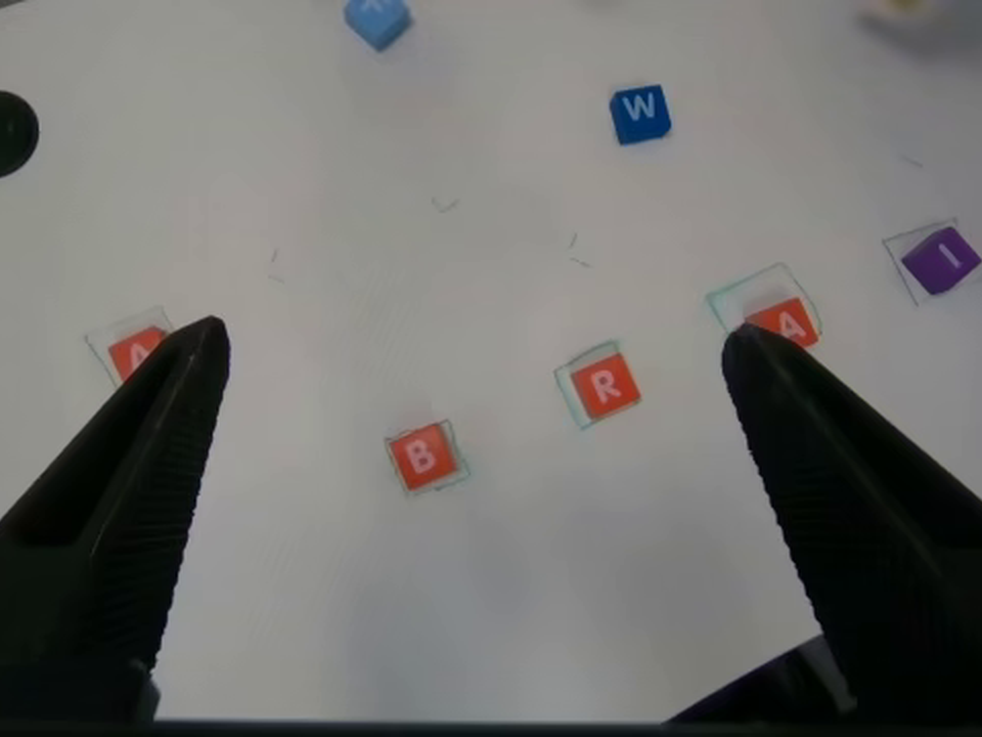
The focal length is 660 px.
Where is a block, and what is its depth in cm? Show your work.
Pixel: (639, 105)
Edges: (634, 88), (646, 140)
Size in the image = sqrt((646 - 634)^2 + (140 - 88)^2) = 53 px
Actual size ≈ 3.2 cm
Depth = focal length * actual size / size in the image = 660 * 3.2 / 53 = 39.8 cm
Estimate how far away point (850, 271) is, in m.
0.413
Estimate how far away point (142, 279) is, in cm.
40.0
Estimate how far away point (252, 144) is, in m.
0.414
